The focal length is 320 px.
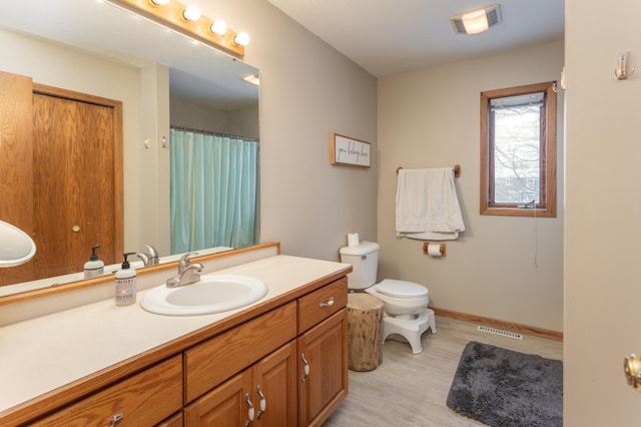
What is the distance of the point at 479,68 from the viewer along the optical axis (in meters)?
2.82

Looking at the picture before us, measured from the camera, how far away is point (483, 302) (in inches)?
114

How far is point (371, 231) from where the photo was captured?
325 cm

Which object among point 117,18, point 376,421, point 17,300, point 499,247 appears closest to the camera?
point 17,300

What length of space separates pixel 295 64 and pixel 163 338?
1.94 metres

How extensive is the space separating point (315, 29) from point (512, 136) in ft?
6.15

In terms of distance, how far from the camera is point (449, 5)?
2.04 metres

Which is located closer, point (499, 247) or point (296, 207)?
point (296, 207)

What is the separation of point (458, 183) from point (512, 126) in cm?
65

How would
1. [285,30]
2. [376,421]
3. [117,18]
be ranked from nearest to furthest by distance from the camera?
[117,18], [376,421], [285,30]

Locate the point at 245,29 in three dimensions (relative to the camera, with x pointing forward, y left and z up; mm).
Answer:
(1848, 426, 1049)

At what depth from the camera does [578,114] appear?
103 centimetres

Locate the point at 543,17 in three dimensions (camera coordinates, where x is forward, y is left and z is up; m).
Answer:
(2.16, -1.49, 1.31)

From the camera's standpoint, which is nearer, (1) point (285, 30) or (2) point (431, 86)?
(1) point (285, 30)

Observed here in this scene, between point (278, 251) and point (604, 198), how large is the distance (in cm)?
157

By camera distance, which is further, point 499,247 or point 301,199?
point 499,247

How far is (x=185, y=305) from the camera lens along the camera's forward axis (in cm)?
132

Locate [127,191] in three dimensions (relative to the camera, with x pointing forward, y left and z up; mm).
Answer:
(1341, 798, 89)

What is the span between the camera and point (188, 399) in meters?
0.91

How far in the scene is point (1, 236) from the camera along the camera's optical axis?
2.69ft

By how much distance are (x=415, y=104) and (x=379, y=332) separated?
7.04 feet

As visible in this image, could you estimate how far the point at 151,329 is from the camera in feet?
3.02

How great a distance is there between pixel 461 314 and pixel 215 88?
2758 millimetres
